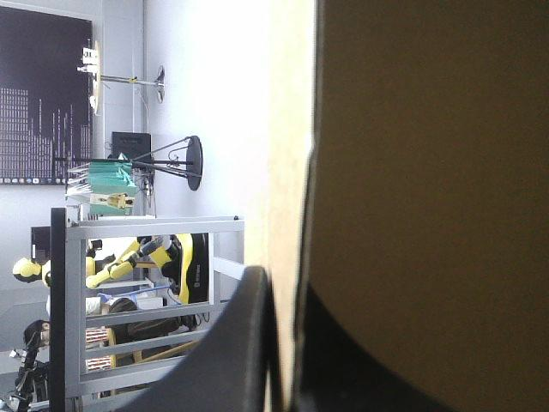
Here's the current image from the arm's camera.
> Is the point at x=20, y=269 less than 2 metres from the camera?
no
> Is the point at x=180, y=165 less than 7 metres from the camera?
yes
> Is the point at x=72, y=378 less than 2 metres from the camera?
yes
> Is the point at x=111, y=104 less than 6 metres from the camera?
yes
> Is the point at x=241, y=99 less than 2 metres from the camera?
no
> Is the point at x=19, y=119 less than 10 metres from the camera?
yes
